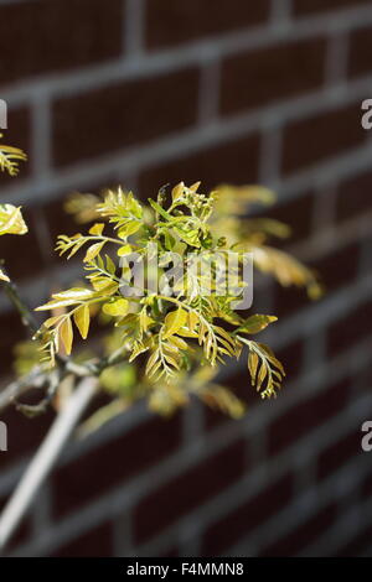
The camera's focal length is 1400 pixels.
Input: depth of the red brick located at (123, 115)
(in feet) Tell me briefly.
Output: 6.6 ft or so.
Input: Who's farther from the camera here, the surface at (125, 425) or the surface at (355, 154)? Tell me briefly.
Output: The surface at (355, 154) is further away.
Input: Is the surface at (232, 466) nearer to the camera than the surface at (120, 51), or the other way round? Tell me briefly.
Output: Pretty sure it's the surface at (120, 51).
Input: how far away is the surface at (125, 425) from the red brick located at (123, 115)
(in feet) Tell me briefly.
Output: It's about 1.8 ft.
